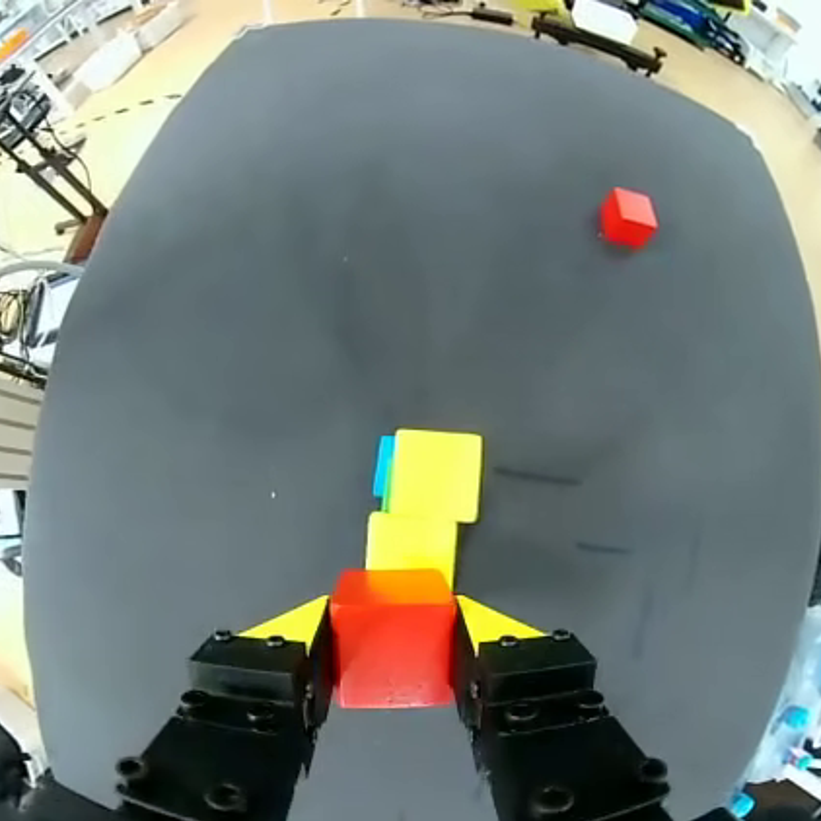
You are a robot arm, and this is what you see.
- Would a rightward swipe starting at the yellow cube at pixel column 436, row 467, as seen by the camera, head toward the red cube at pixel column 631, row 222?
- yes
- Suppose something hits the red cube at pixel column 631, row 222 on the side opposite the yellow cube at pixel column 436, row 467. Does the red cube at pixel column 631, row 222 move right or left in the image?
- left
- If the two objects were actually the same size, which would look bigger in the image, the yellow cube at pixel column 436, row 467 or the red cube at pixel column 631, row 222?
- the yellow cube
